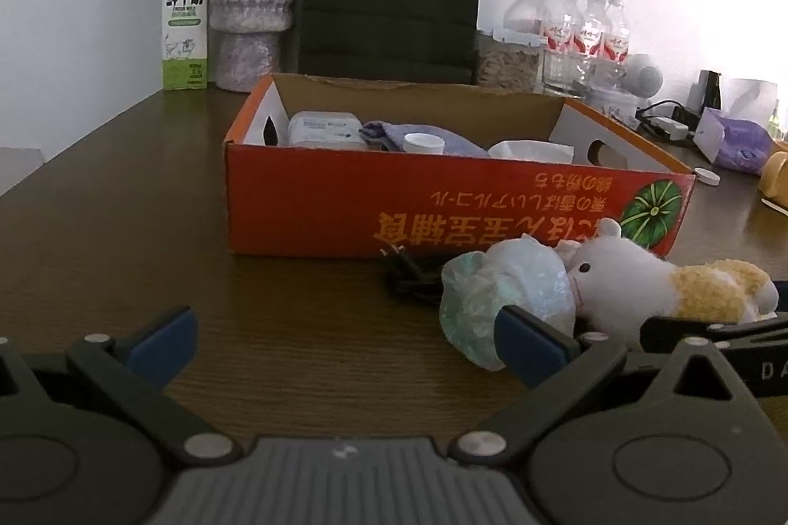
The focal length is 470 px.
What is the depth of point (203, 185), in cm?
37.9
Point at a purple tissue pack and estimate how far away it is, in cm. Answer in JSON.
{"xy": [738, 145], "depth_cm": 53.8}
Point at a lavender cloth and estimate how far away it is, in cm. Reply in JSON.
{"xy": [459, 143], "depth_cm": 38.2}
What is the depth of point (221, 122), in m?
0.546
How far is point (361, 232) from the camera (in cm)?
27.7
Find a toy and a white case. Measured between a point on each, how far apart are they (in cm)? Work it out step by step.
Toy: at (663, 283), depth ≈ 18.7 cm
White case: at (326, 130), depth ≈ 38.2 cm
Gap across the image ≈ 19.7 cm
Depth gap = 38.2 − 18.7 = 19.5 cm
Straight-line distance = √(gap across the image² + depth gap²) = √(19.7² + 19.5²) = 27.7 cm
